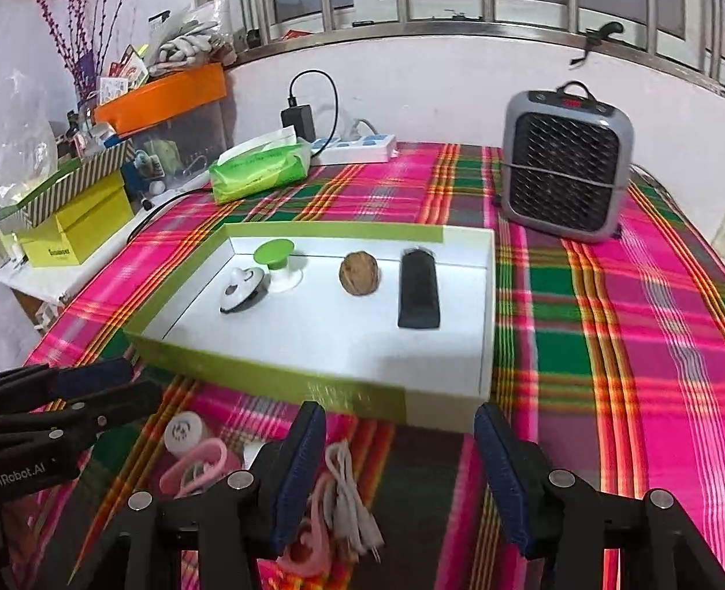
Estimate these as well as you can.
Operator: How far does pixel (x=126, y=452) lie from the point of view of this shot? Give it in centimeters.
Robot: 17.8 centimeters.
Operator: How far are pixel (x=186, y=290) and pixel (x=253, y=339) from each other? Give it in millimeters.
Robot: 89 millimeters or so.
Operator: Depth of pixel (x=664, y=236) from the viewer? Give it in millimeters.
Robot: Maybe 287 millimeters.
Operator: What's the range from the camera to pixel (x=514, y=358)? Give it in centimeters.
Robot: It's 19.9 centimeters away.
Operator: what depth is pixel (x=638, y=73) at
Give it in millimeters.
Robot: About 353 millimeters.
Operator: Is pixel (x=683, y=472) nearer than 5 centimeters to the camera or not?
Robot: No.
